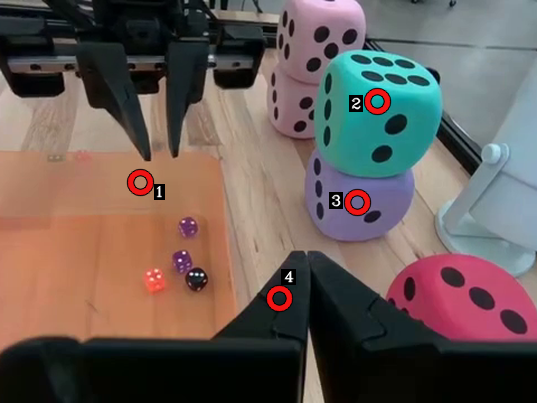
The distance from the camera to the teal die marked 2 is 258mm.
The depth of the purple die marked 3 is 322mm.
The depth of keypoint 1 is 331mm.
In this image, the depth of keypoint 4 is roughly 73mm.
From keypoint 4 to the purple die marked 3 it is 261mm.
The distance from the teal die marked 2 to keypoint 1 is 213mm.
